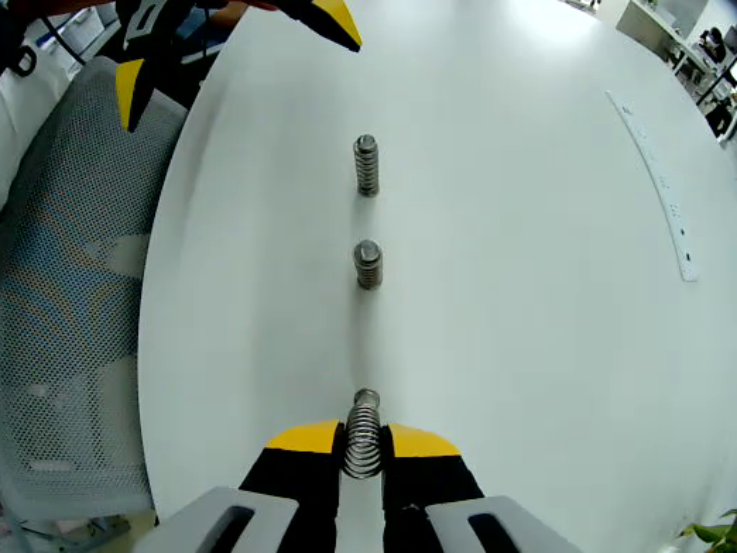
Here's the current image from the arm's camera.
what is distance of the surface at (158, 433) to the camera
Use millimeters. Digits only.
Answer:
177
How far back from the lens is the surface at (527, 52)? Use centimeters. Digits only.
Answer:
29.0
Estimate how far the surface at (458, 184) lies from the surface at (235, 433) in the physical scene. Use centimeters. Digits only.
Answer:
25.8
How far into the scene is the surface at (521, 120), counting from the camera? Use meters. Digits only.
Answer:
0.250
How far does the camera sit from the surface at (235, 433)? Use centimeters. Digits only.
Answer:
18.0
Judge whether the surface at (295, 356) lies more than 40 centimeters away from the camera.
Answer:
no
